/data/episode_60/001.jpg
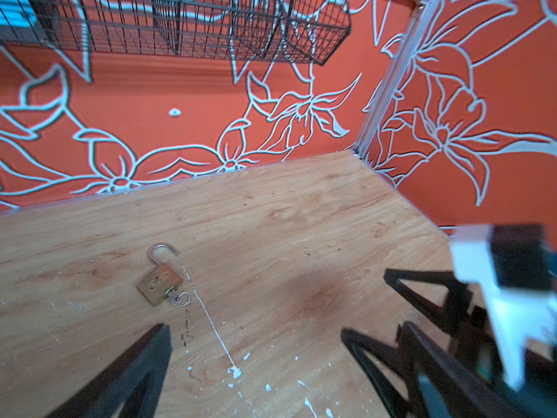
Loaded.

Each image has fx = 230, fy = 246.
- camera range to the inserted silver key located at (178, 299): 351 millimeters
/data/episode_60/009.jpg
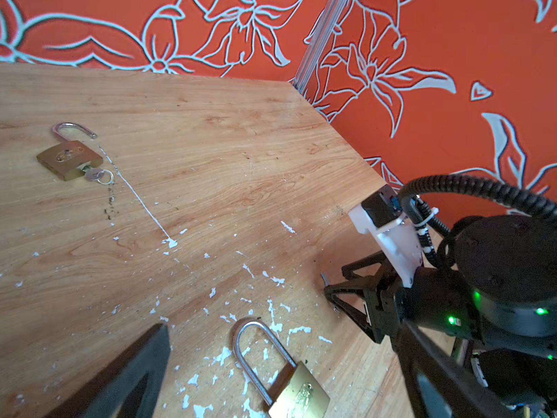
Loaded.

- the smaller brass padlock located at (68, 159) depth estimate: 282 millimeters
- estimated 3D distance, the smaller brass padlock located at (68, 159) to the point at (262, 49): 540 millimeters
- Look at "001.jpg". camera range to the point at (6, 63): 305 millimeters
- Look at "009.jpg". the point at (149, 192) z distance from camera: 319 millimeters
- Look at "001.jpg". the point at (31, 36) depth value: 203 millimeters
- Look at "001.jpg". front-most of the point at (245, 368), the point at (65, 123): The point at (245, 368)
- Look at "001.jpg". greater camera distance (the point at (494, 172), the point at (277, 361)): The point at (494, 172)
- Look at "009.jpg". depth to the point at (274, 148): 502 millimeters
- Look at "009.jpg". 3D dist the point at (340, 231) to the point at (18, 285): 411 millimeters
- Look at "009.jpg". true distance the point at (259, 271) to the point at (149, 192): 179 millimeters
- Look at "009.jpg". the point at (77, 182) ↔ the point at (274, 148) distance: 333 millimeters
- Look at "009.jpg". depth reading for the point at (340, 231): 433 millimeters
